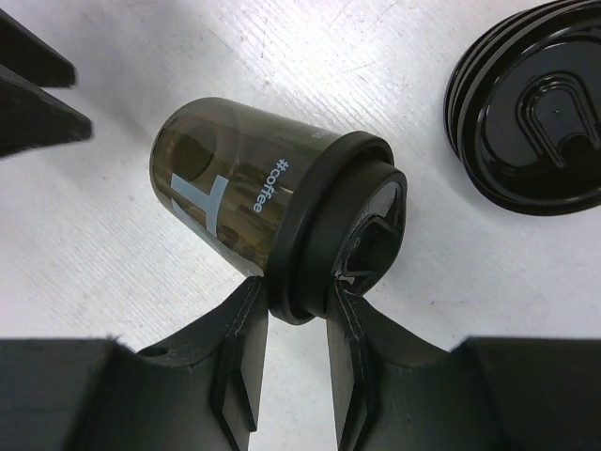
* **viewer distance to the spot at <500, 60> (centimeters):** 14.5
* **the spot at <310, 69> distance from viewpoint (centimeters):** 22.3
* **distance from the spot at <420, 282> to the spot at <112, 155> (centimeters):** 22.5
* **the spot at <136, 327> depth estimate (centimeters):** 28.0
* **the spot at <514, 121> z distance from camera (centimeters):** 16.6
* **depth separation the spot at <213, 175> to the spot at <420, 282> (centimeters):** 9.1
